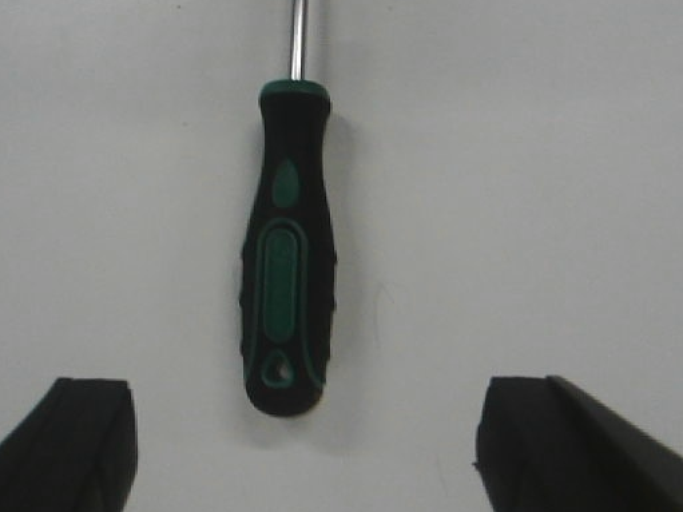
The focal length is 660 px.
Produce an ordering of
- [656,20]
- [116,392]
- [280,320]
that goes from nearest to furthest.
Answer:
[116,392] < [280,320] < [656,20]

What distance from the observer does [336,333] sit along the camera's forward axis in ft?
0.757

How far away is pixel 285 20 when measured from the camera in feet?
0.806

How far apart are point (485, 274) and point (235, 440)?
4.08 inches

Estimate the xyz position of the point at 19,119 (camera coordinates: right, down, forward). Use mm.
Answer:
(-126, -54, 255)

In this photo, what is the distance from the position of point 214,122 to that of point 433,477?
5.81 inches

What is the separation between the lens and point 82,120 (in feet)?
0.826

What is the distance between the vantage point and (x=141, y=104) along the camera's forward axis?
24.9 cm

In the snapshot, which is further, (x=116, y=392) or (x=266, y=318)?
(x=266, y=318)

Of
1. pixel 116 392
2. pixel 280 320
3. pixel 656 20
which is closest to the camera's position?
pixel 116 392

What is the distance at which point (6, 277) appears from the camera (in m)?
0.249

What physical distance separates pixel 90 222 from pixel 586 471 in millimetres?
205

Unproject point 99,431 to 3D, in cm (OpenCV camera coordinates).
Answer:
(-3.6, 2.6, 9.7)

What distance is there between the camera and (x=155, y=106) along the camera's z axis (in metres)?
0.249

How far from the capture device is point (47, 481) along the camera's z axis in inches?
3.39

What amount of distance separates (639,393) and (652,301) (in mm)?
30

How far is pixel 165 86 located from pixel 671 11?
0.588 ft

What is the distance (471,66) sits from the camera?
0.235 metres

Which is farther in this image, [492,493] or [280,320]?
[280,320]

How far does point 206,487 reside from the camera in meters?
0.231

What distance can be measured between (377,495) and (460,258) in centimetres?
8.4

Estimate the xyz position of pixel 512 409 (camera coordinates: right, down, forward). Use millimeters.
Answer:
(26, 24, 104)
